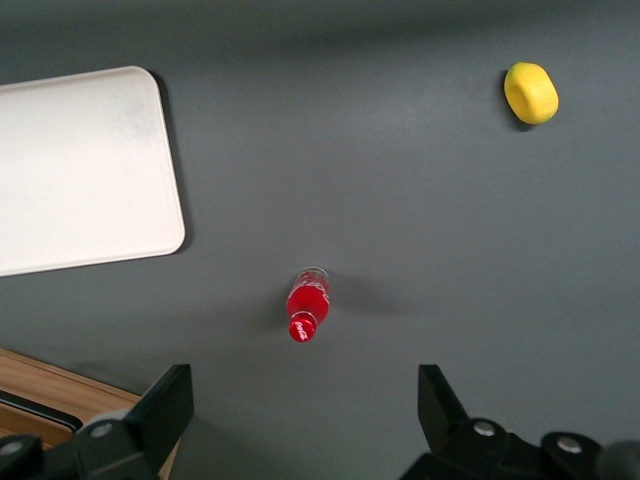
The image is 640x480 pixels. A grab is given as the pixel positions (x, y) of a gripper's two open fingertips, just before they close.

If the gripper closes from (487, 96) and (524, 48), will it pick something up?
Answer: No

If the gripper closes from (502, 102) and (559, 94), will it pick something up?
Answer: Yes

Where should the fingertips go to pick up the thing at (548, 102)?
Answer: [[509, 115], [548, 68]]

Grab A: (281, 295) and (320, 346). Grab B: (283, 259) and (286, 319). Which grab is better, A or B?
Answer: A

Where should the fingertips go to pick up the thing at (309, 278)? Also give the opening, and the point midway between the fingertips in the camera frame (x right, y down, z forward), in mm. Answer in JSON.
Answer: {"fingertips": [[283, 311], [327, 318]], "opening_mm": 49, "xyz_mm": [-21, 83, 428]}

